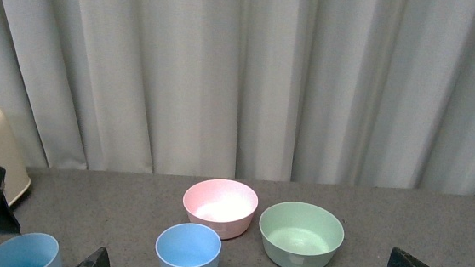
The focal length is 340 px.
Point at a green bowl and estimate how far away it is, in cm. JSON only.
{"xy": [303, 235], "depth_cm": 53.2}
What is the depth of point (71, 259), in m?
0.491
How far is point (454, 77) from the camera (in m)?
0.561
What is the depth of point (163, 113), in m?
0.652
